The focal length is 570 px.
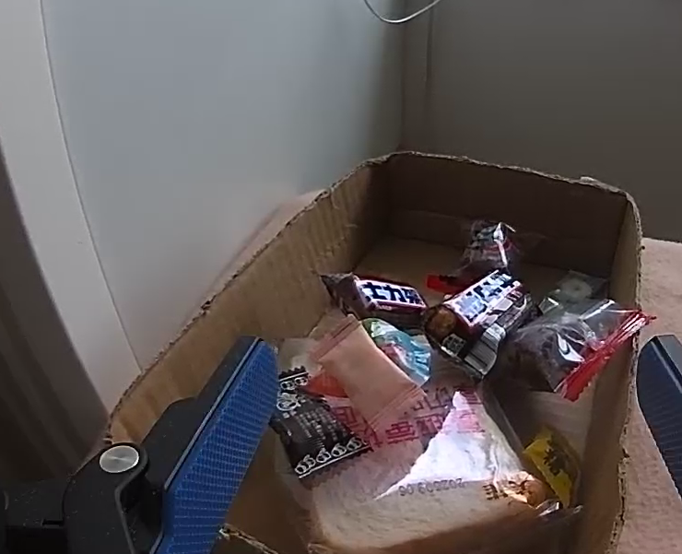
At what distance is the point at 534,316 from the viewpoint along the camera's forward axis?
10.22 inches

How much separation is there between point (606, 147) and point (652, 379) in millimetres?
740

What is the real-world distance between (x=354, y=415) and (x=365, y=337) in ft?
0.099

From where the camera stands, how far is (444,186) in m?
0.354

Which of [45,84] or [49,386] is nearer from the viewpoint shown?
[45,84]

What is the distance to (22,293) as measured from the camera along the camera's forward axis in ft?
0.759

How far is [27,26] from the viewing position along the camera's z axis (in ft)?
0.597

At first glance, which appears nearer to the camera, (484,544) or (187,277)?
(484,544)

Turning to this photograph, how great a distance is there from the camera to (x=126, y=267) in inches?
11.37

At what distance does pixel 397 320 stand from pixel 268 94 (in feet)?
0.755

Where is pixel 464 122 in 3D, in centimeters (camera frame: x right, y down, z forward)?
(17.8, -22.5, 79.0)

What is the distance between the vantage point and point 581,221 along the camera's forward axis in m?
0.318

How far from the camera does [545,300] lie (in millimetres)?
297

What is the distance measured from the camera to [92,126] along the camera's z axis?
24.2 centimetres

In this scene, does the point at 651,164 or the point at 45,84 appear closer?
the point at 45,84

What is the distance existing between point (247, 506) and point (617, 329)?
171mm

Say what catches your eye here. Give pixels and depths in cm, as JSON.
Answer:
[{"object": "snacks", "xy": [458, 371], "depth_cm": 23.2}]

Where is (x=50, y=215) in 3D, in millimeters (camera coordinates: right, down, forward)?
(-125, -21, 219)
